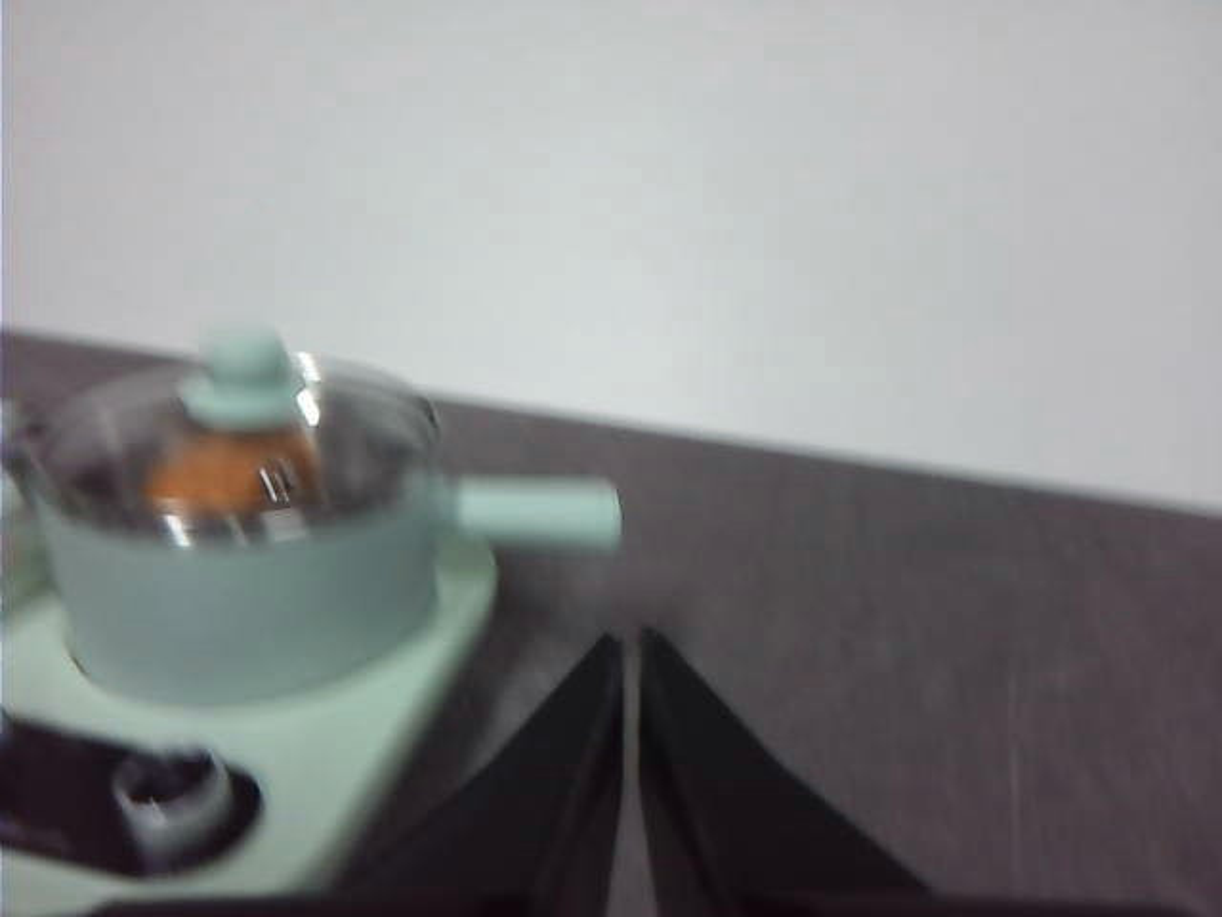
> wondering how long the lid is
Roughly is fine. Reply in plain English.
End to end, the lid spans about 151 millimeters.
